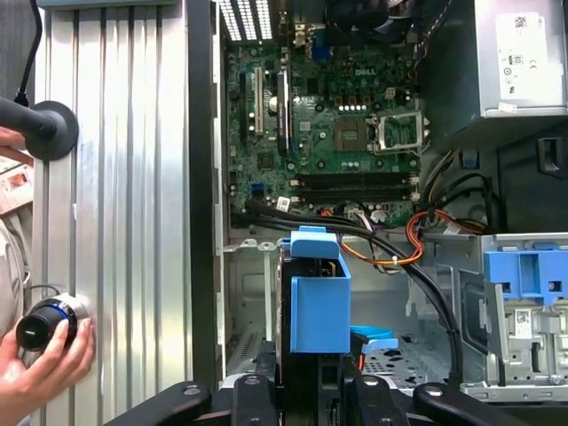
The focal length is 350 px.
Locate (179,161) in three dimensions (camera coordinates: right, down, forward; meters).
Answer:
(-0.143, -0.076, 0.478)

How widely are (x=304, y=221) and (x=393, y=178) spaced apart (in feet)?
0.471

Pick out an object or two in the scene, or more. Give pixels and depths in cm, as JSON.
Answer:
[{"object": "round knob", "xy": [39, 327], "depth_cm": 42.4}]

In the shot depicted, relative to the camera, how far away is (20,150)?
63.4cm

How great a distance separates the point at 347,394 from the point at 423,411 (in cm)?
2.3

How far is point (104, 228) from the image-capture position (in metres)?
0.478

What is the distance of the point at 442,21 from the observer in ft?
1.239

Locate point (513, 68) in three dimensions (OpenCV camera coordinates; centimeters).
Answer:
(20.5, -13.3, 31.1)

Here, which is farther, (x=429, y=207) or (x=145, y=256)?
(x=145, y=256)

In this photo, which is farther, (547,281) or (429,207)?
(429,207)

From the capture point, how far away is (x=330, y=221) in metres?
0.389

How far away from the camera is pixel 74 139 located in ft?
1.574

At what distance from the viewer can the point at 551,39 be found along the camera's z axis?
0.310m

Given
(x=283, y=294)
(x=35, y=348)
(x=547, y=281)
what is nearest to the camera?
(x=283, y=294)

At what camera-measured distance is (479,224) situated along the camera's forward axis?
443 mm

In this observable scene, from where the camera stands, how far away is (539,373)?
0.971 ft

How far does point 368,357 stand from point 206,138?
29.5cm

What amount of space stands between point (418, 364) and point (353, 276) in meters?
0.133
